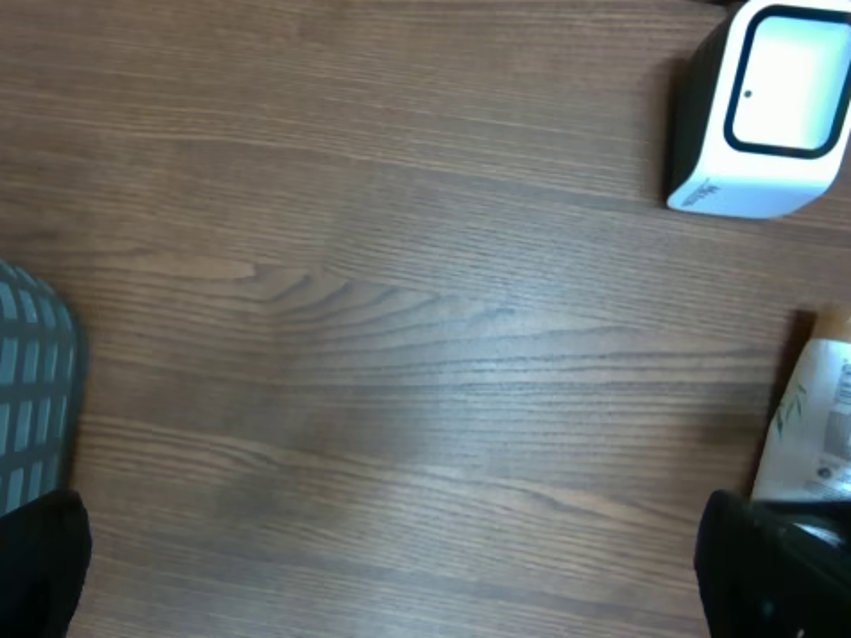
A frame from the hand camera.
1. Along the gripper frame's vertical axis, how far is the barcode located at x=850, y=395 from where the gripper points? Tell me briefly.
Move 13.5 cm down.
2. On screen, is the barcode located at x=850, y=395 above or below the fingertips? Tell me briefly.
In the 2D image, the barcode located at x=850, y=395 is above the fingertips.
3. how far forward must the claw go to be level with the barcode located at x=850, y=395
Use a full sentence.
The approach-axis offset between the TCP and the barcode located at x=850, y=395 is 24.1 cm.
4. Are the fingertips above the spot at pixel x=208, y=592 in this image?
Yes.
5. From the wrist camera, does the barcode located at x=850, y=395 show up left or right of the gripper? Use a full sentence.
With the gripper as reference, the barcode located at x=850, y=395 sits to the right.
